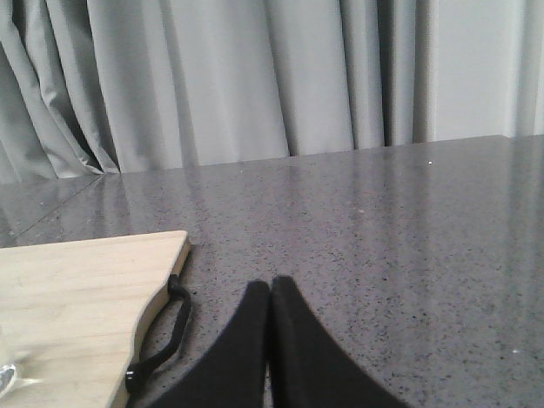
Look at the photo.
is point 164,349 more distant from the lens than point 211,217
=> no
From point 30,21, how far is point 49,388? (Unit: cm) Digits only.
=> 59.6
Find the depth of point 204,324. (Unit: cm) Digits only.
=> 29.6
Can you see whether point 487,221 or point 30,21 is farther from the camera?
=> point 30,21
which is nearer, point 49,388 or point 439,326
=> point 49,388
